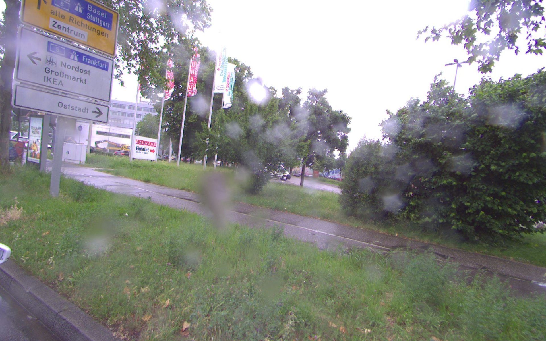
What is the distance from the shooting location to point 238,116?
41.9 ft

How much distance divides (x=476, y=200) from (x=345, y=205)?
396 cm

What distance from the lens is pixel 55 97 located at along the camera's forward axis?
261 inches

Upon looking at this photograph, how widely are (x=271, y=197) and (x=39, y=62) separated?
9.21m

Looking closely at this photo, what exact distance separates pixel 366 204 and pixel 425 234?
2229mm

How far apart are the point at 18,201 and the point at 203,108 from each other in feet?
135

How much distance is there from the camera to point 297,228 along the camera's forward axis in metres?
7.69

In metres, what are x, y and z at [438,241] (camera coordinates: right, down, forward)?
(4.57, 1.72, 7.83)

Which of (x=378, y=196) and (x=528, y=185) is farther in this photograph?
(x=378, y=196)

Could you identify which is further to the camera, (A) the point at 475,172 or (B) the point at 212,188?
(B) the point at 212,188

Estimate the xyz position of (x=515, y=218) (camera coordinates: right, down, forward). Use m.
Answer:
(6.33, 1.01, 7.36)

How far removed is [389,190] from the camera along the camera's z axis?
30.3 ft

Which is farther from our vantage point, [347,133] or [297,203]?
[347,133]

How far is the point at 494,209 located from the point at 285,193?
31.4 ft

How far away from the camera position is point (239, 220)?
7.77 metres

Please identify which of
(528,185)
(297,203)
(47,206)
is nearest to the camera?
(47,206)

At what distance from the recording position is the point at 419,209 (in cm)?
858

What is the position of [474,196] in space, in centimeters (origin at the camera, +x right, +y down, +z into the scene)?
(549, 49, 770)

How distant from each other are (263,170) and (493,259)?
923 cm

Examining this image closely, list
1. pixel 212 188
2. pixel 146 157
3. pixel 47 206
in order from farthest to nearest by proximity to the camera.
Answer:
1. pixel 146 157
2. pixel 212 188
3. pixel 47 206

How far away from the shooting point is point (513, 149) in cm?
668

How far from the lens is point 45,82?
255 inches

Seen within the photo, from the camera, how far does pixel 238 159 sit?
43.9ft
